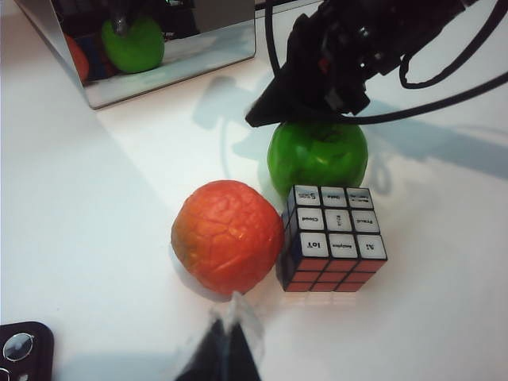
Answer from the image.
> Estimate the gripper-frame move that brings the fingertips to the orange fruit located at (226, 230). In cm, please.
In the end effector's own frame, reaching the orange fruit located at (226, 230) takes a move of 1.2 cm to the left, 4.3 cm down and 10.9 cm forward.
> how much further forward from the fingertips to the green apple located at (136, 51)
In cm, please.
About 29.0 cm along the axis.
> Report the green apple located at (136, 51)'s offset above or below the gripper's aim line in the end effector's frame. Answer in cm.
For the arm to point straight at the green apple located at (136, 51), its up/down shift in the gripper frame is 3.0 cm up.
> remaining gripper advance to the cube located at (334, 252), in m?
0.115 m along the approach axis.
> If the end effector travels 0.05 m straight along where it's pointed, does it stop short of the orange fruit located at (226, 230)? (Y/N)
Y
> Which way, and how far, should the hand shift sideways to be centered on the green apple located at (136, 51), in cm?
For the green apple located at (136, 51): 10.8 cm to the left.
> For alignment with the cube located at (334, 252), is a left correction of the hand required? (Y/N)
N
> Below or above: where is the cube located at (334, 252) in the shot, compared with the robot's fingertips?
In the shot, the cube located at (334, 252) is above the robot's fingertips.
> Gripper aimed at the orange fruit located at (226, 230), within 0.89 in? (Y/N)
N
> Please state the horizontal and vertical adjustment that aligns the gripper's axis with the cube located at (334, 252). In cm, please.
Aligning the claw with the cube located at (334, 252) in the gripper's frame takes 5.4 cm to the right and 6.4 cm down.
